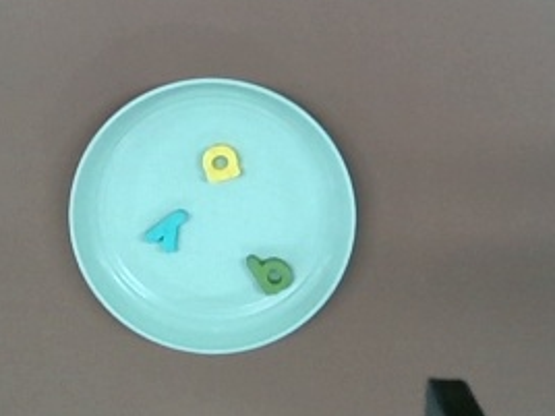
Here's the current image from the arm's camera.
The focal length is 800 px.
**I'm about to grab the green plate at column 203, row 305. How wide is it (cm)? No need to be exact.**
20

